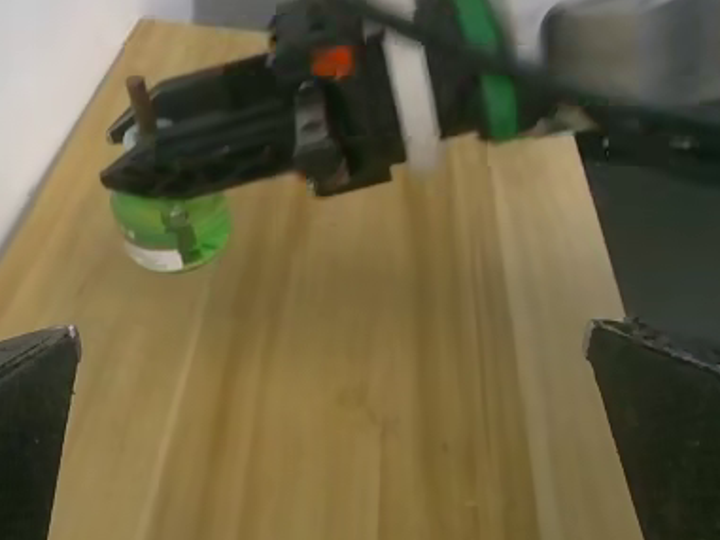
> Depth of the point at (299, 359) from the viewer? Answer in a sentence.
That's 315 millimetres.
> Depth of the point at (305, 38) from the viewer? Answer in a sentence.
That's 235 millimetres.
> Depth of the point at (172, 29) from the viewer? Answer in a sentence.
That's 525 millimetres.
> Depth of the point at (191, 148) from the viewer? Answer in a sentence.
That's 257 millimetres.
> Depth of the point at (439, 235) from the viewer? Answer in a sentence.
That's 378 millimetres.
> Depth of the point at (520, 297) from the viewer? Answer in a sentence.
That's 353 millimetres.
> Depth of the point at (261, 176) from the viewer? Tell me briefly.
Roughly 267 millimetres from the viewpoint.
